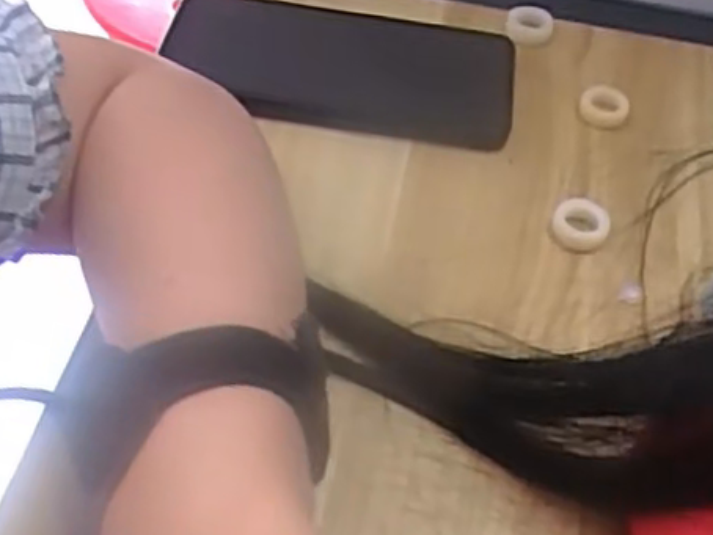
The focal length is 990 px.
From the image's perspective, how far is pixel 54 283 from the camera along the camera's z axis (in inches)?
18.95

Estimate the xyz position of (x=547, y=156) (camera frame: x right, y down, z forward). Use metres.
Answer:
(0.085, -0.050, 0.439)

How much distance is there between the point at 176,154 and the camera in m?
0.334

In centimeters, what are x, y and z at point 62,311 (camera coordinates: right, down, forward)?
(-14.4, 2.1, 49.3)

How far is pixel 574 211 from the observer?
1.336 feet

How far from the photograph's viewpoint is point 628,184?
0.428 m

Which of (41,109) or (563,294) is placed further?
(563,294)

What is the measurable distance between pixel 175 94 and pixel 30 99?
5.5 centimetres

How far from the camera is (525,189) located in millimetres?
423

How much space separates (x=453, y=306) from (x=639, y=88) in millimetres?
165

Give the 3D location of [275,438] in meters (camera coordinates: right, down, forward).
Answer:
(-0.019, 0.039, 0.233)

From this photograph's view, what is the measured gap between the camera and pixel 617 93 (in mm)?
456

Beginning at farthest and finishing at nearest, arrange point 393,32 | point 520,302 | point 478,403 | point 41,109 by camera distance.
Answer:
point 393,32, point 520,302, point 478,403, point 41,109

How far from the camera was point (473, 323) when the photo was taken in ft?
1.206

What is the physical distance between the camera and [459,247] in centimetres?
40.1

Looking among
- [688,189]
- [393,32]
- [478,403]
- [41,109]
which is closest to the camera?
[41,109]

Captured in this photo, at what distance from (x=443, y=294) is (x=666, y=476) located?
0.427 feet

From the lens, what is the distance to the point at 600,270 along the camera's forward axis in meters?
0.399

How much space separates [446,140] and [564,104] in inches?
2.37

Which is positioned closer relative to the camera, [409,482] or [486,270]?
[409,482]

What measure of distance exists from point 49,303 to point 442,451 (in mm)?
235

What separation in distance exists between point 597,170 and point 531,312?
0.089 meters
